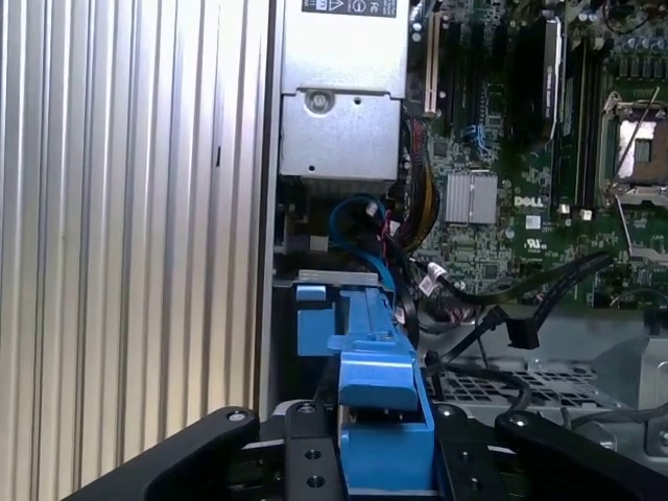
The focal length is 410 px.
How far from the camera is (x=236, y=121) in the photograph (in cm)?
38.4

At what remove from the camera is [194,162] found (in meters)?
0.384

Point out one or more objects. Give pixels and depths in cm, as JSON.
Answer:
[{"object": "carrier", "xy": [376, 365], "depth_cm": 11.2}]

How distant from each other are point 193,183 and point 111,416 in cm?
23.4

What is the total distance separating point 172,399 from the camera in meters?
0.388

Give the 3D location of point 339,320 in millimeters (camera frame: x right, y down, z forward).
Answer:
(3, 38, 235)

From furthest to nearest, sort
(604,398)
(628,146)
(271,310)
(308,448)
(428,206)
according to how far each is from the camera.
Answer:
(628,146)
(604,398)
(428,206)
(271,310)
(308,448)

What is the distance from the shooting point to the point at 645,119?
0.361 metres

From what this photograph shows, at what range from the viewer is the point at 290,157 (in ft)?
0.715

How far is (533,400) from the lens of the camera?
0.998 feet

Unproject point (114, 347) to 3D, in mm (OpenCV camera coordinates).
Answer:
(-207, 87, 385)

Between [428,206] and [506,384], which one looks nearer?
[428,206]

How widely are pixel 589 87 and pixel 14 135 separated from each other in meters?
0.521

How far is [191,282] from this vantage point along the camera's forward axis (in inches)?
15.20

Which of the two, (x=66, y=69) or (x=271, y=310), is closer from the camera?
(x=271, y=310)

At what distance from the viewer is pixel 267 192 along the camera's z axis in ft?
0.703

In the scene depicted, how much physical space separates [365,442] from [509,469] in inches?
1.49

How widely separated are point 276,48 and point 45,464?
42.8cm
